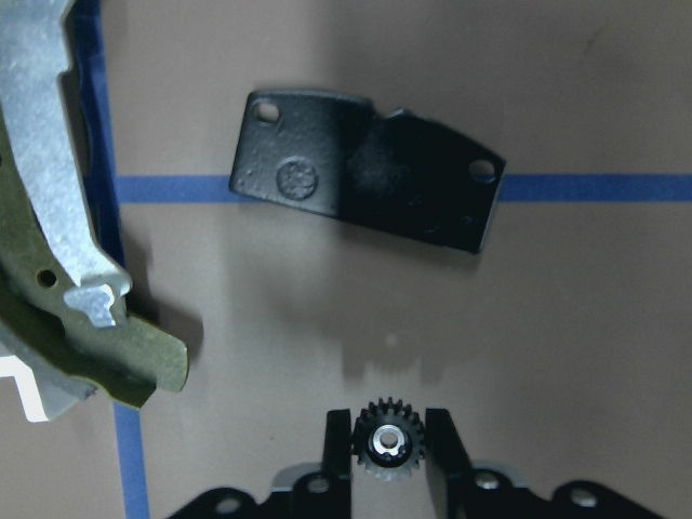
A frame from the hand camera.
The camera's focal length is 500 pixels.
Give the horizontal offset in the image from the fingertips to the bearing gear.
left 0.1 centimeters
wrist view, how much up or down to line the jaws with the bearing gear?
up 0.9 centimeters
